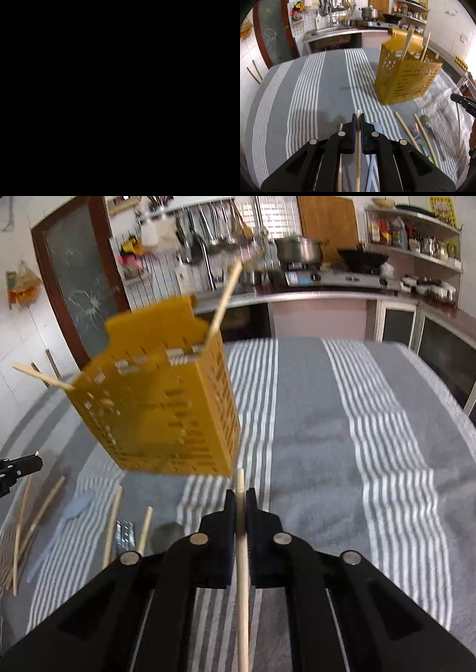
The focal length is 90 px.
Operator: Tell which is farther away: the sink counter at [334, 31] or the yellow perforated utensil holder at [406, 76].
Robot: The sink counter
Operator: Tell which is farther away: point [424, 55] or point [373, 75].
Robot: Point [373, 75]
Operator: Tell which is farther away: point [349, 50] or the spoon at [426, 122].
Robot: Point [349, 50]
Operator: Tell which is farther away: point [320, 42] or point [357, 66].
Robot: Point [320, 42]
Operator: Tell which is farther away: point [425, 57] or point [343, 164].
Robot: Point [425, 57]
